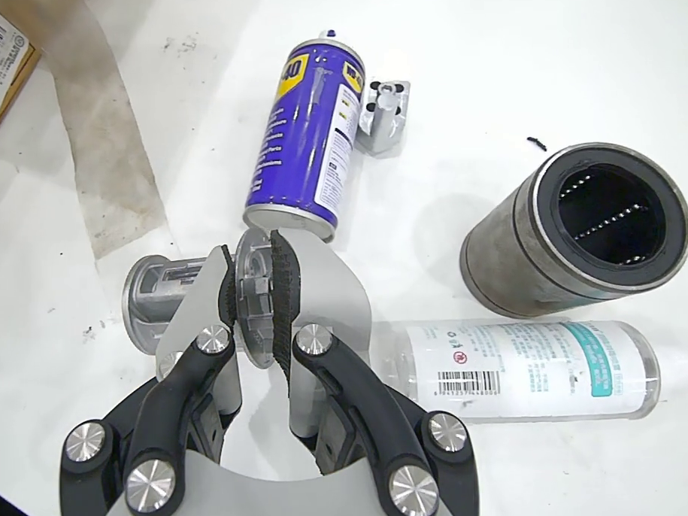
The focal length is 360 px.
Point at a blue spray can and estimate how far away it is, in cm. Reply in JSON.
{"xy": [305, 146], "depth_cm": 15.5}
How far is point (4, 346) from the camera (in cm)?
19.7
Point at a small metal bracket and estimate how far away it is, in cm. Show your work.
Position in the image: (386, 108)
Endpoints: (375, 156), (392, 80)
Size in the image = √((392 − 375)² + (156 − 80)²) = 78 px
Actual size ≈ 4.1 cm
Distance = focal length × actual size ÷ size in the image = 360 × 4.1 ÷ 78 = 18.9 cm
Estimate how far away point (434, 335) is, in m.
0.143
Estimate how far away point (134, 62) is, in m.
0.244
